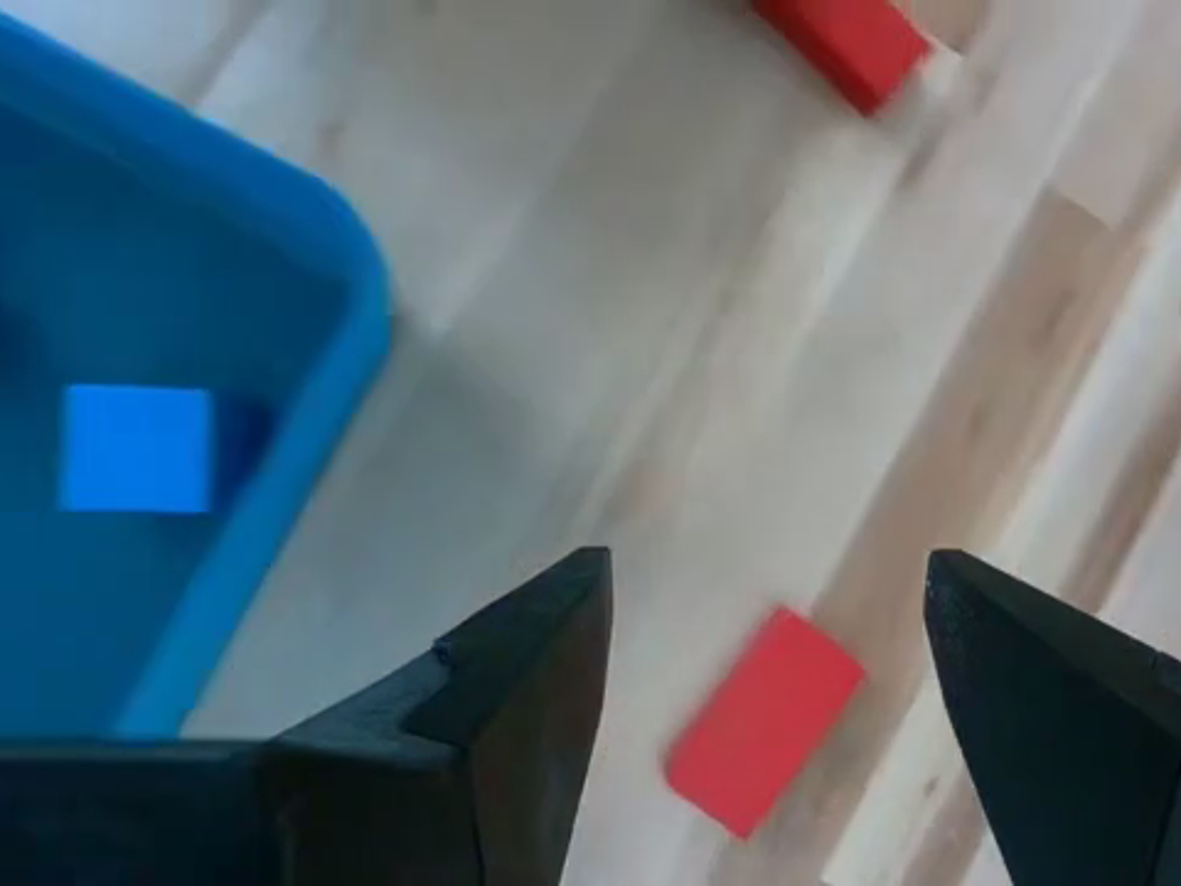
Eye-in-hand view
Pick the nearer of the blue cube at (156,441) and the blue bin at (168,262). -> the blue cube
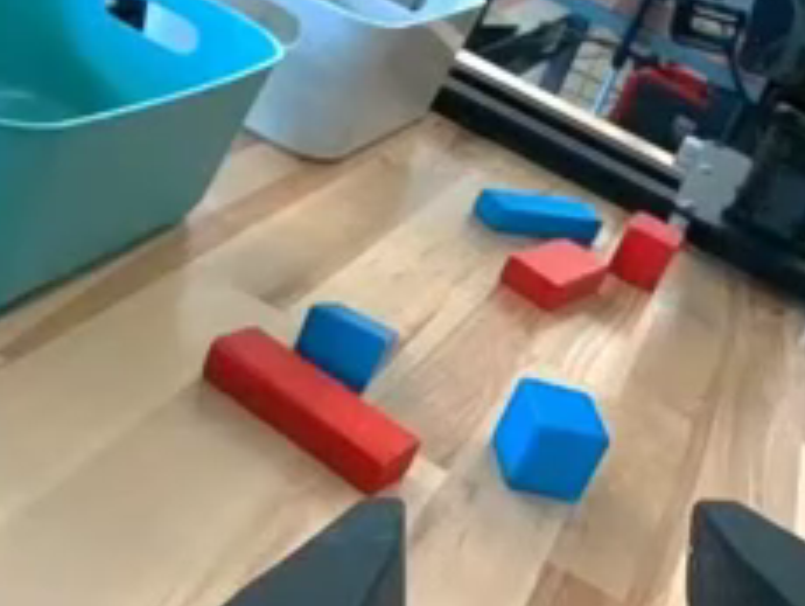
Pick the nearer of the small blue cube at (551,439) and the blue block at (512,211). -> the small blue cube
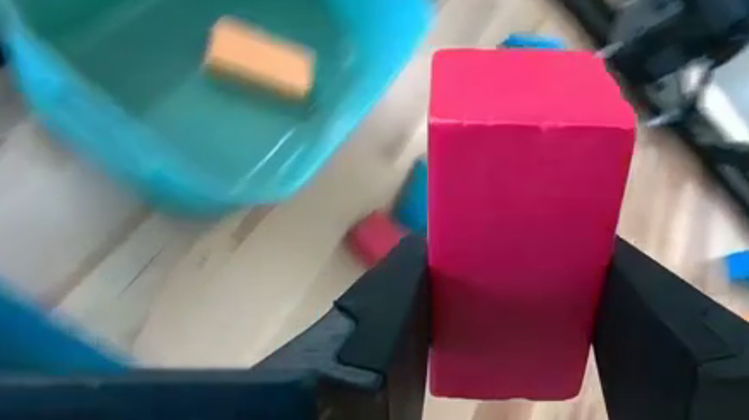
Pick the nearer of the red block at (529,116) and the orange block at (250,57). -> the red block
